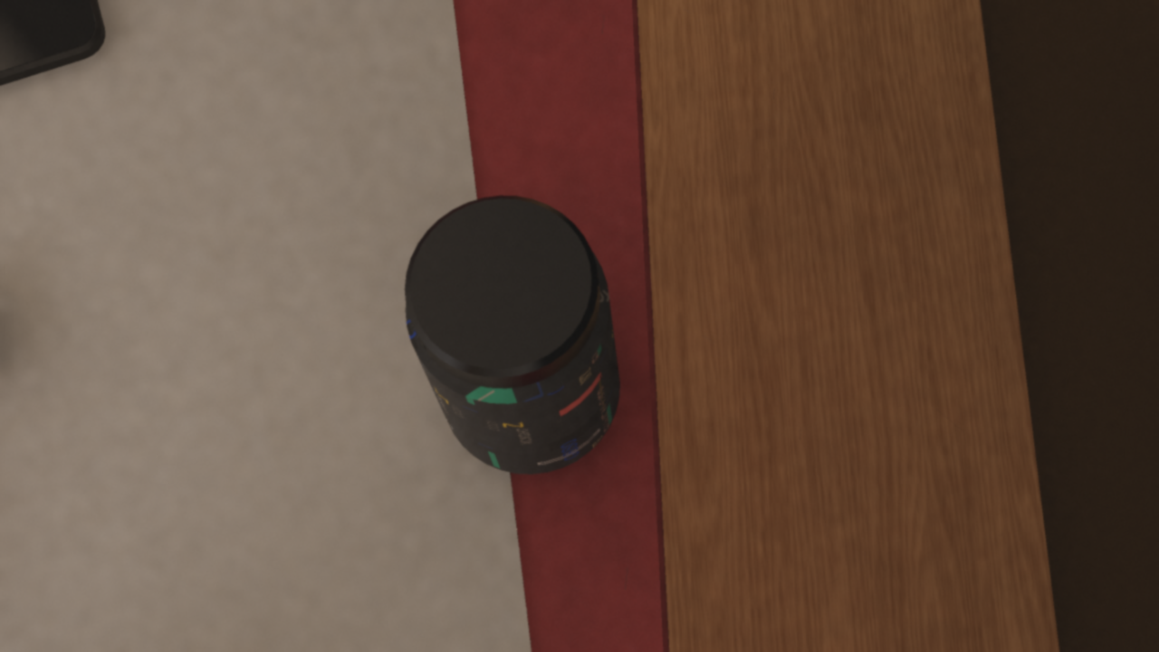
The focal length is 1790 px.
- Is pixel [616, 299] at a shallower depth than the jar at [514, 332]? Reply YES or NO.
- NO
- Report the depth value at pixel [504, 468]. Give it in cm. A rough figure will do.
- 62 cm
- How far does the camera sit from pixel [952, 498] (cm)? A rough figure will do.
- 131 cm
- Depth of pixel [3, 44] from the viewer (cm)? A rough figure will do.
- 69 cm
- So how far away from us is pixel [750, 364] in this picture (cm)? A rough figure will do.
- 135 cm
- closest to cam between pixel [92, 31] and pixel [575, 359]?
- Pixel [575, 359]
